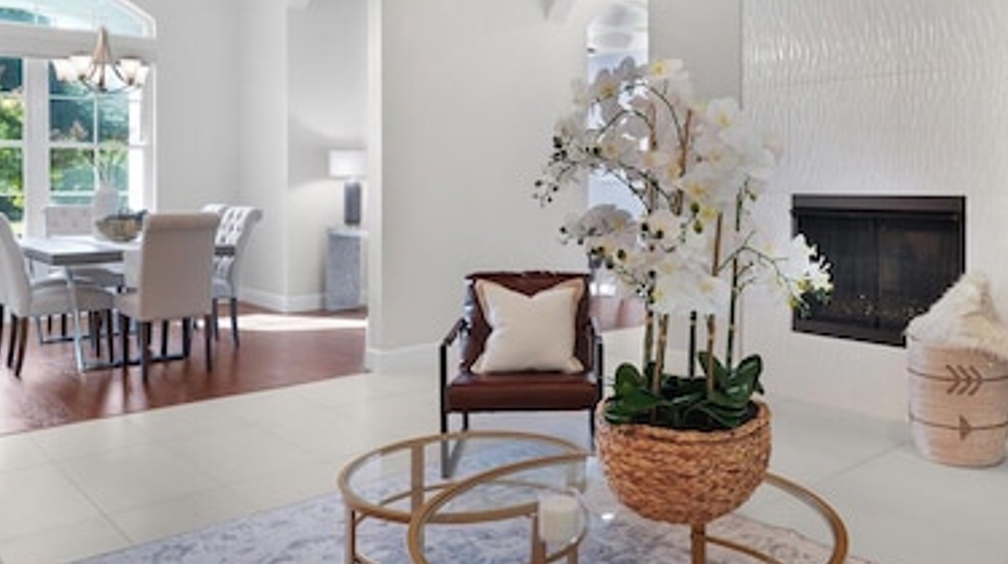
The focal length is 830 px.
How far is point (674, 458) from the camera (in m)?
1.65
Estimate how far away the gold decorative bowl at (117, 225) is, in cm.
587.1
